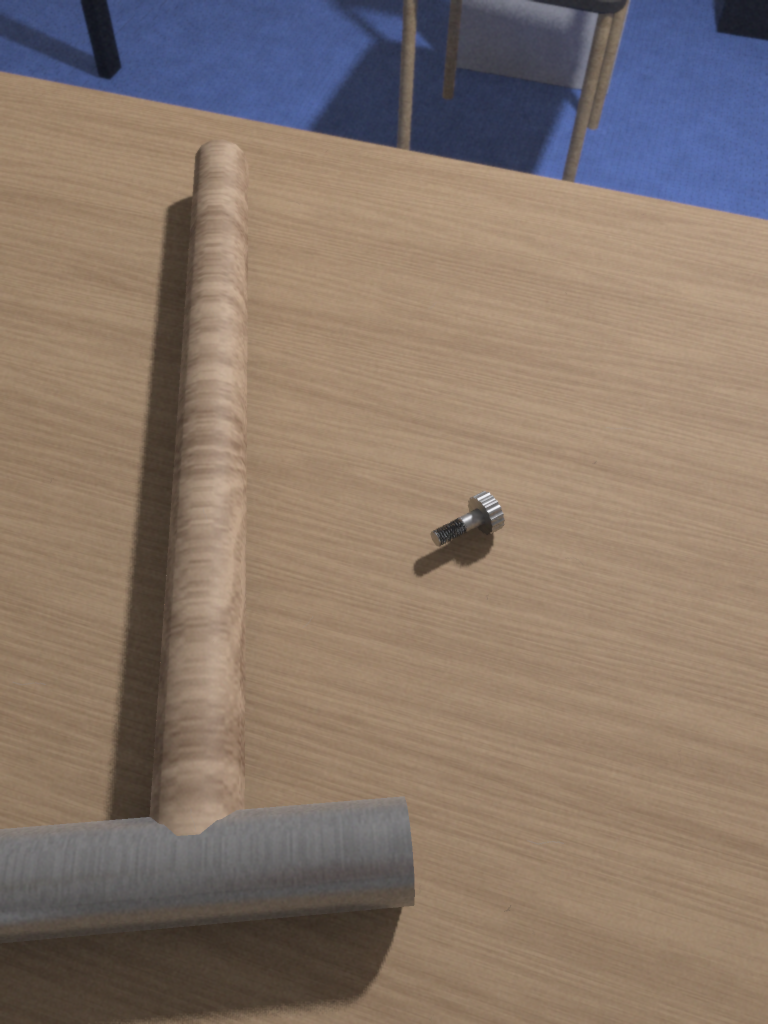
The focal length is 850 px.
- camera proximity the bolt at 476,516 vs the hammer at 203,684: The hammer.
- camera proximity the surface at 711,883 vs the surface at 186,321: The surface at 711,883.
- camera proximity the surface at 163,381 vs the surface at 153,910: The surface at 153,910.
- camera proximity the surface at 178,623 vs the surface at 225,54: The surface at 178,623.
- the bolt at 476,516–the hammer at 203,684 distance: 108 millimetres.
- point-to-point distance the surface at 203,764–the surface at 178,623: 44 millimetres.
